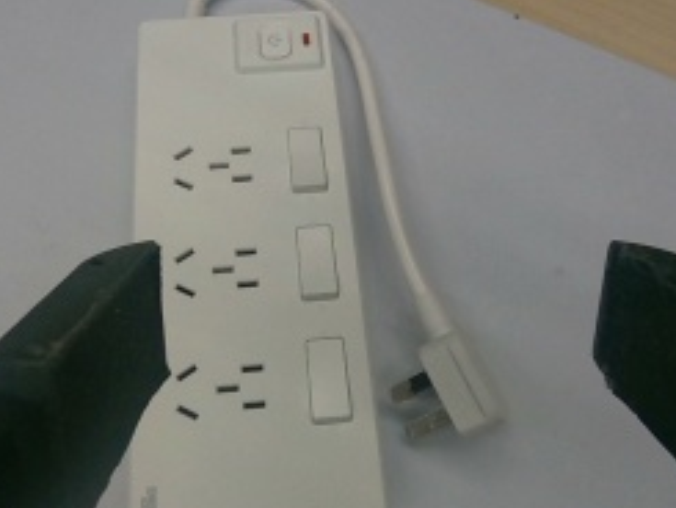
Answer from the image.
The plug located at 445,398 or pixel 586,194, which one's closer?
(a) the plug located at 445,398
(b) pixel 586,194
(a) the plug located at 445,398
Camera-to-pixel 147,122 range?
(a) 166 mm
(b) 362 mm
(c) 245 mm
(c) 245 mm
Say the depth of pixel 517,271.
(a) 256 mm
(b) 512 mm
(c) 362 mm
(a) 256 mm
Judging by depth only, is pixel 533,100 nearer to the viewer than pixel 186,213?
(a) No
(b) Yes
(a) No
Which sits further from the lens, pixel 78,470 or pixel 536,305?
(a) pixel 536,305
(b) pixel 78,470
(a) pixel 536,305
